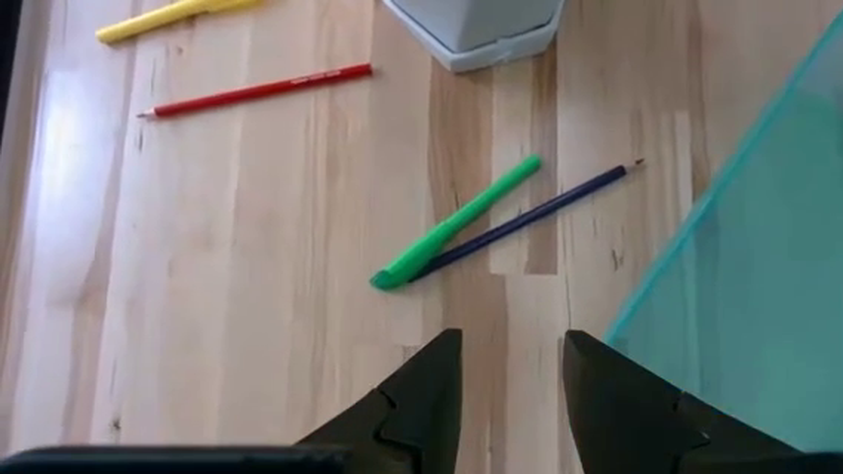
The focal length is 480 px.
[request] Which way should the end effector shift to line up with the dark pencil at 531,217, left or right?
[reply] right
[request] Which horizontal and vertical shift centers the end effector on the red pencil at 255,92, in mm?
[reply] left by 169, up by 59
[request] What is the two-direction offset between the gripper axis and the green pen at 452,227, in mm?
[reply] left by 27, down by 25
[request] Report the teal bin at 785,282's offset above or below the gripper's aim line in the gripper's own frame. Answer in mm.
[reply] down by 54
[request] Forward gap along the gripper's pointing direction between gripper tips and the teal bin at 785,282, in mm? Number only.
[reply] 184
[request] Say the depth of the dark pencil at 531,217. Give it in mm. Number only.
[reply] 315
